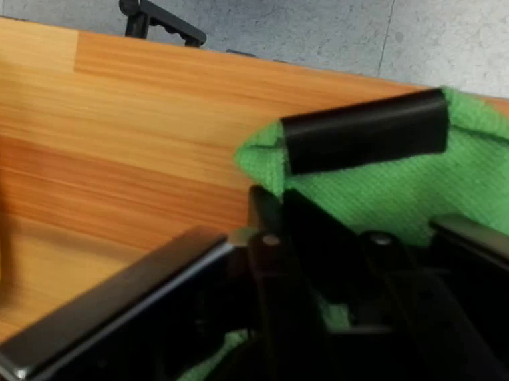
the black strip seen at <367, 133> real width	0.021 m.
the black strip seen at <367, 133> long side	0.052 m.
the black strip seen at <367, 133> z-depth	0.159 m.
